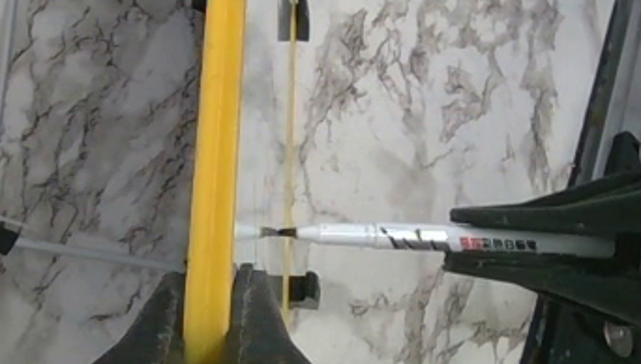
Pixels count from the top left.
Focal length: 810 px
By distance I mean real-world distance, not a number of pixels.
The estimated distance from the spot at pixel column 141, row 359 to the spot at pixel column 447, row 274 is 421 mm.
The estimated distance from the spot at pixel column 25, row 284 to the spot at pixel column 417, row 94 is 300 mm.
The estimated distance from the spot at pixel column 64, row 186 to the spot at pixel column 462, row 164 is 283 mm.
Of the spot at pixel column 64, row 186 and the spot at pixel column 141, row 359, the one in front from the camera's view is the spot at pixel column 141, row 359.
